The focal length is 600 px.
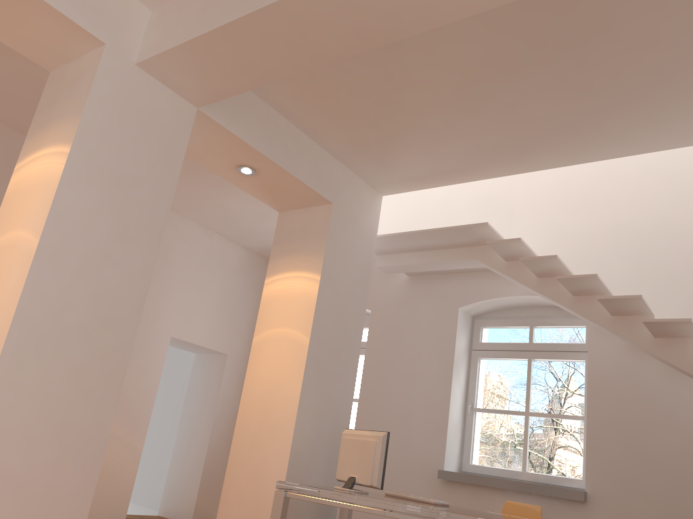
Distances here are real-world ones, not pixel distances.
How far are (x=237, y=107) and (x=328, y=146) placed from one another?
0.97m

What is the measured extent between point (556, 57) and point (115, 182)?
271 cm

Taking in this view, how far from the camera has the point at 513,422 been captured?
7.63 metres

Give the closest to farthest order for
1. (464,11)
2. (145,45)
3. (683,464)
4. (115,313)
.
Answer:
(464,11)
(115,313)
(145,45)
(683,464)

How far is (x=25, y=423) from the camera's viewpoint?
296 cm

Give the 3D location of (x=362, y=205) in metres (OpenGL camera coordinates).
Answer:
(0.15, 0.49, -5.49)

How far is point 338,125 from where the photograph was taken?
4.69 metres

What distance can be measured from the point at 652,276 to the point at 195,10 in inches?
169

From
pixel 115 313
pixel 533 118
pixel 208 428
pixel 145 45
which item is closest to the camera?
pixel 115 313

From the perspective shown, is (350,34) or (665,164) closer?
(350,34)

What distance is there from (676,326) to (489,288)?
7.20 feet

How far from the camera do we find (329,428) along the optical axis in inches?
192

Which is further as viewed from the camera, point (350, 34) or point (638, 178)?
point (638, 178)

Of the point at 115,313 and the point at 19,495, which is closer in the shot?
the point at 19,495

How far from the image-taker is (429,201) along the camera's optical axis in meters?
6.98

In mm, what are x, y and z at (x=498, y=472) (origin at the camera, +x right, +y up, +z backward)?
(1460, -2052, -5767)

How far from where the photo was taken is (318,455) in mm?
4732

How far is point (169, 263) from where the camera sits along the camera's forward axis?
693cm

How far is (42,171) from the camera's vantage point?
3.36 meters

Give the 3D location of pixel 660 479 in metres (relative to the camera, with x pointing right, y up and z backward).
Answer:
(2.46, -1.72, -4.70)

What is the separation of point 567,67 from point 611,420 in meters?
3.02

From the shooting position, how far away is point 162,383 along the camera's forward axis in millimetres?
8632

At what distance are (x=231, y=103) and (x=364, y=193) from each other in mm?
1682
